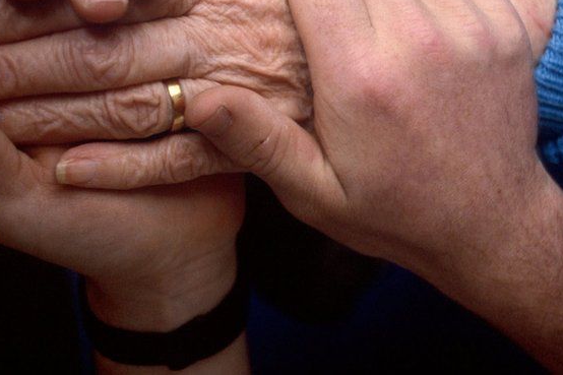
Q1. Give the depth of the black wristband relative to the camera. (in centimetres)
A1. Approximately 22.9cm.

